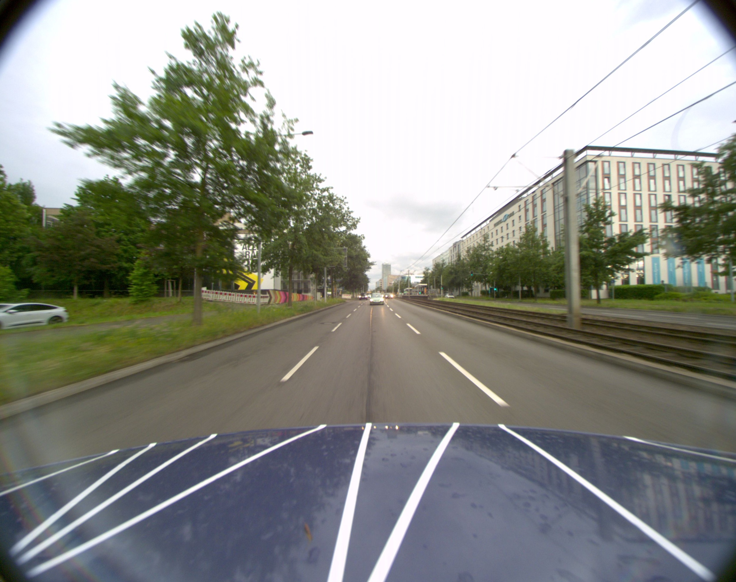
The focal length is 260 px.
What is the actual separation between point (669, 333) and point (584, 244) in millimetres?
22650

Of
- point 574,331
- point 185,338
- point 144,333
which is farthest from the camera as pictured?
point 574,331

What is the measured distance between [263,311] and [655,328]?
19071 millimetres

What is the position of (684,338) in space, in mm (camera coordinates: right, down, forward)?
(10616, 1511, 8702)

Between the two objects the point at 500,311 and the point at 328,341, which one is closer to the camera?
the point at 328,341

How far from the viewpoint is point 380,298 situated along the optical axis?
32.8m

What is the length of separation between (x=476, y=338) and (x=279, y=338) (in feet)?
23.6

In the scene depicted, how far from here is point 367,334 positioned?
1015 cm

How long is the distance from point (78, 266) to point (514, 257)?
5080 centimetres

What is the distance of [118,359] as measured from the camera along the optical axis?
5453 mm

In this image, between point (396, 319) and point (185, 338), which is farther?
point (396, 319)

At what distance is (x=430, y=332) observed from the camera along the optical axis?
406 inches

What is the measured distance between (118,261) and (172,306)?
8946 millimetres

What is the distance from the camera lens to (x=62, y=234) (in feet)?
63.4

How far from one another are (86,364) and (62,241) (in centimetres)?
2376

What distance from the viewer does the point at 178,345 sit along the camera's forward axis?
7.20 m

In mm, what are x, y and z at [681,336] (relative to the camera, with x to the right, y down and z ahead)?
(10871, 1477, 9008)

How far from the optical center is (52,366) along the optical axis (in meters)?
5.18

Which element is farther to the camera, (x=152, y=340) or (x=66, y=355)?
(x=152, y=340)

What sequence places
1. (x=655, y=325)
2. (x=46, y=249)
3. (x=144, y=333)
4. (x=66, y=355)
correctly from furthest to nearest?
(x=46, y=249) > (x=655, y=325) > (x=144, y=333) > (x=66, y=355)

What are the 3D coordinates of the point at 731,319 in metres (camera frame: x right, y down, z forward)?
(22.70, 1.59, 16.20)

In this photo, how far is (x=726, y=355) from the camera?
6419 millimetres

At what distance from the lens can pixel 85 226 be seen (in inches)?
960
